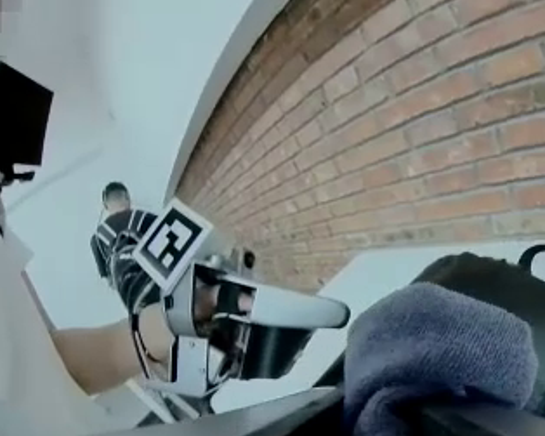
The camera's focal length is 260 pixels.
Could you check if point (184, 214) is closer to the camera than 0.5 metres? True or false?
true
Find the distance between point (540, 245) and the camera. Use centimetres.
29.7 centimetres, roughly.
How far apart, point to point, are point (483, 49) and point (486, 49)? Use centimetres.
About 0.6 centimetres.
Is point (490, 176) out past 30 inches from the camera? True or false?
false
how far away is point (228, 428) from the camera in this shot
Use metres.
That's 0.066 metres.
